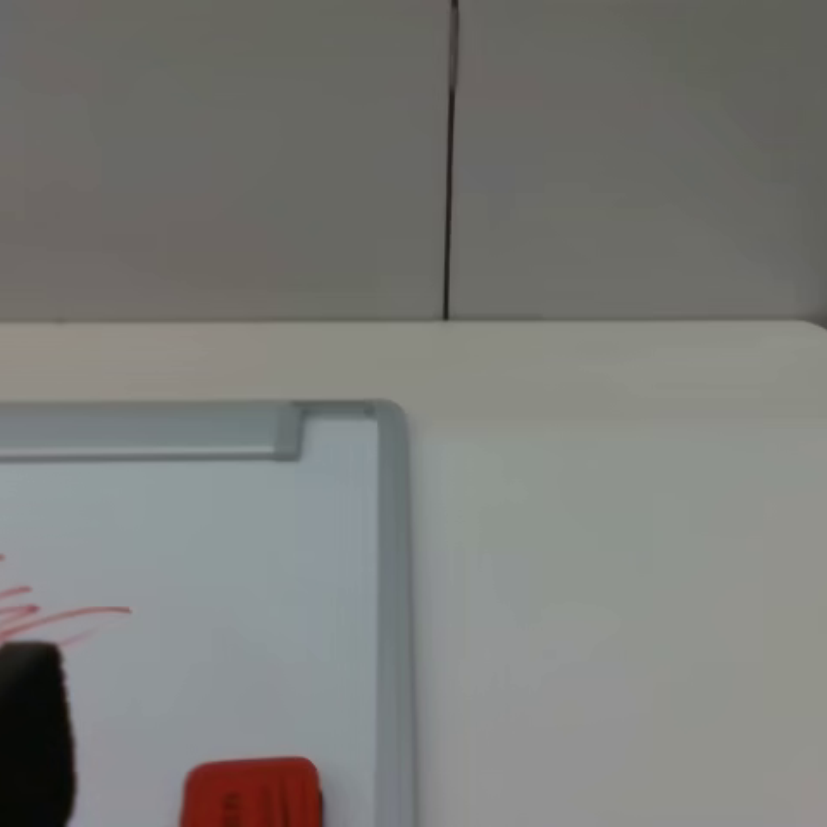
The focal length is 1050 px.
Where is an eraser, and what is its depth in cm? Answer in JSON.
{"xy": [262, 791], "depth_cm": 43.2}
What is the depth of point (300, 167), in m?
0.62
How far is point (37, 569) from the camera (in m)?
0.53
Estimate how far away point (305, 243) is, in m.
0.66
